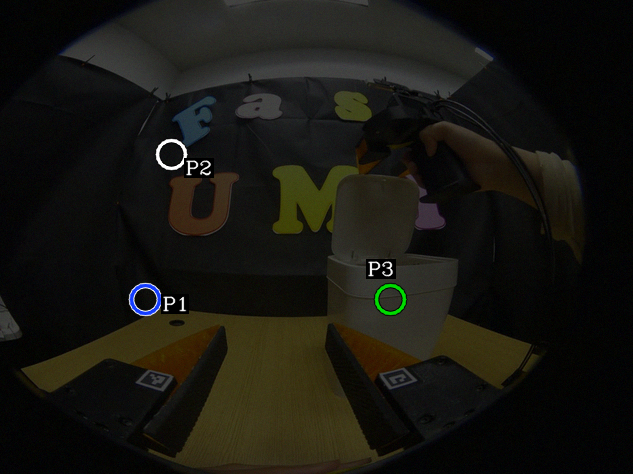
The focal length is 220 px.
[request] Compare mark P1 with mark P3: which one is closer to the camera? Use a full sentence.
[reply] Out of mark P1 and mark P3, closest to the camera is mark P3.
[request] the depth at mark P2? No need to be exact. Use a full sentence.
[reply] In camera coordinates, mark P2 has a depth of 68 centimeters.
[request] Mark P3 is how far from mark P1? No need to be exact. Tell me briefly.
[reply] Straight-line distance, mark P1 to mark P3: 86 centimeters.
